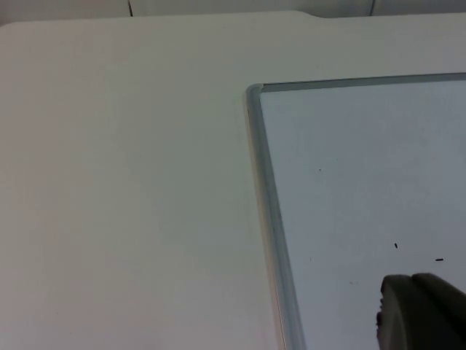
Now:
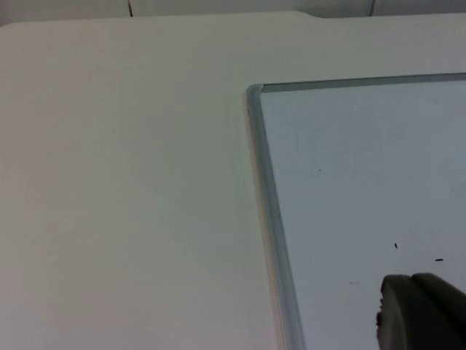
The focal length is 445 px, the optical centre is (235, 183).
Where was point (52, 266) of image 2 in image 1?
[52, 266]
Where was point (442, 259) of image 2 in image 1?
[442, 259]
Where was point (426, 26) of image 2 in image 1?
[426, 26]
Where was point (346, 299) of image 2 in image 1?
[346, 299]
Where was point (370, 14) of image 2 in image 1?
[371, 13]
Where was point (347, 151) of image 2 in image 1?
[347, 151]
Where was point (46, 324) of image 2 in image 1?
[47, 324]
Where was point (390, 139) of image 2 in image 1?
[390, 139]
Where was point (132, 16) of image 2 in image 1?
[132, 16]
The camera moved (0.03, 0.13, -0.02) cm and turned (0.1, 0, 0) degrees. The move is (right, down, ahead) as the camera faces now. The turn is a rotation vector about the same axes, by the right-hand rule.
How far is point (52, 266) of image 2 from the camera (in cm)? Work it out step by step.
In image 1: (52, 266)
Lens distortion: small
Without the rotation = (52, 266) rotated by (-0.1, 0, 0) degrees = (52, 267)
Shift in y = 267 − 266 = 1 px, too small to triangulate
Depth ≈ 41.9 cm
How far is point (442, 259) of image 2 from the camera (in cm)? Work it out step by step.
In image 1: (442, 259)
Lens distortion: small
Without the rotation = (442, 259) rotated by (-0.1, 0, 0) degrees = (442, 260)
Shift in y = 260 − 259 = 1 px, too small to triangulate
Depth ≈ 43.2 cm
